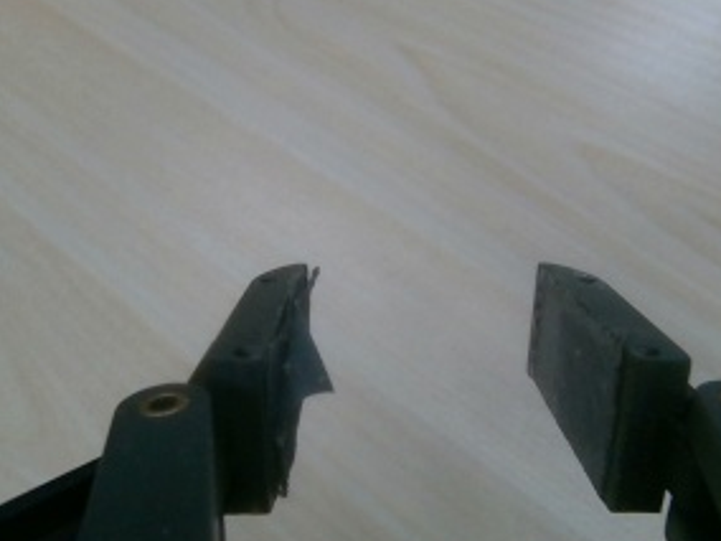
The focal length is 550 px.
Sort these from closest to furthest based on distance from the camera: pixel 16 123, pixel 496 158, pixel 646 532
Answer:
1. pixel 646 532
2. pixel 496 158
3. pixel 16 123

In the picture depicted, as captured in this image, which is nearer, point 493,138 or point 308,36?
point 493,138

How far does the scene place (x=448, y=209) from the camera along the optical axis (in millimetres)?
195

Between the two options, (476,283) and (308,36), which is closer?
(476,283)

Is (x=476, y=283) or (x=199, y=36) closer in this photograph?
(x=476, y=283)

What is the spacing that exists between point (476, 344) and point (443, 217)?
4.7cm

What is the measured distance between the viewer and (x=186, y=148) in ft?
0.715

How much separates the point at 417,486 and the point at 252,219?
0.107 metres

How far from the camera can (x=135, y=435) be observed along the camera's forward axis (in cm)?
6.4

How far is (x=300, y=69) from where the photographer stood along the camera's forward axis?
22.9 centimetres

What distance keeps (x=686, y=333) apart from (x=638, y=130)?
0.078m

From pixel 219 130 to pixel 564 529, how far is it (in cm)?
18.3

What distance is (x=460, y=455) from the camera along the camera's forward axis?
160mm

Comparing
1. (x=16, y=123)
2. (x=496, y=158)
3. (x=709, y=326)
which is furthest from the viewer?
(x=16, y=123)

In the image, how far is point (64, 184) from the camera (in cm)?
21.6

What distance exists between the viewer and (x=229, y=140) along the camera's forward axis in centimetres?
21.7

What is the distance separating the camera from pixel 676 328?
6.65 inches

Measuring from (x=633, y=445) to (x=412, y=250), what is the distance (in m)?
0.123

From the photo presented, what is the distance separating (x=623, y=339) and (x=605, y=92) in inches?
6.59

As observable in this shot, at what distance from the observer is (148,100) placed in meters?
0.230

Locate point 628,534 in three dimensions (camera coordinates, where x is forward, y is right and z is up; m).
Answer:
(0.148, 0.073, -0.072)

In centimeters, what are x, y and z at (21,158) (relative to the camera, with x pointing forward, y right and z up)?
(22.4, -13.6, 4.5)

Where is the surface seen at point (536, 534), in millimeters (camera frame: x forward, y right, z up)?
(150, 49, -73)
